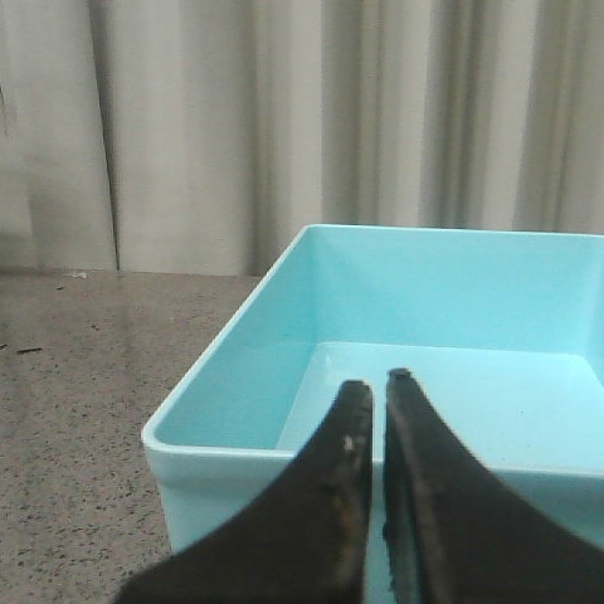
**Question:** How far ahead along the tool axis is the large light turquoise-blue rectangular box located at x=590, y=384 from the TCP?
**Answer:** 289 millimeters or so.

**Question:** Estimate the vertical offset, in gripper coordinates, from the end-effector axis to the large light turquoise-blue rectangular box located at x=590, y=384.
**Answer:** You'd move 155 millimeters down.

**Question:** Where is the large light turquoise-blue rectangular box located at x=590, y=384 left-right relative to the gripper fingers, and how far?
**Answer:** My estimate is 156 millimeters right.

